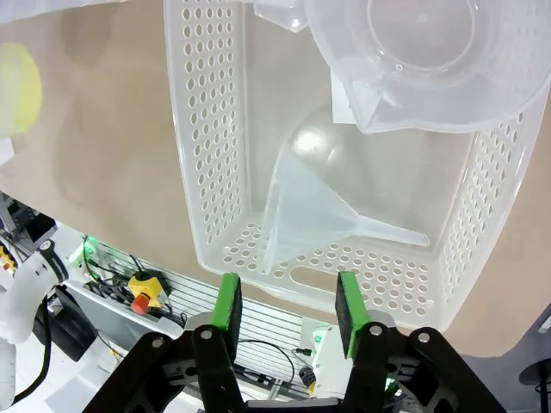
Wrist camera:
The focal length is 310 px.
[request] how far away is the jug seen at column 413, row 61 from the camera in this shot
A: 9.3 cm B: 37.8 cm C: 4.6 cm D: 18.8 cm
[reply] D
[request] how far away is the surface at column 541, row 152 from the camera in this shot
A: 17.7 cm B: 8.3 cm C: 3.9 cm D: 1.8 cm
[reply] A
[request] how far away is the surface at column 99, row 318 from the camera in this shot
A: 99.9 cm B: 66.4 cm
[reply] A
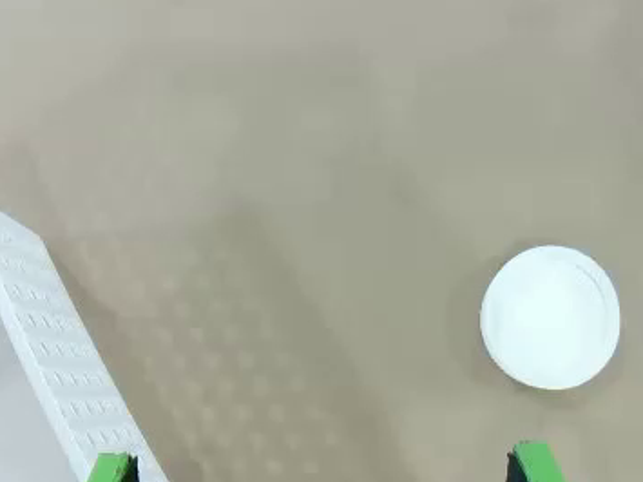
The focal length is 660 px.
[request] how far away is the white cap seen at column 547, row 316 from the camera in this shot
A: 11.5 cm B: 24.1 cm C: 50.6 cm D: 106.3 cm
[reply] B
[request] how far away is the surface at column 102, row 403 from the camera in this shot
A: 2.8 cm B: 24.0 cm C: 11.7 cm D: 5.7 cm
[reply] B
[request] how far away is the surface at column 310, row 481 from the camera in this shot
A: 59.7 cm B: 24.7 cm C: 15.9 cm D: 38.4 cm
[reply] B
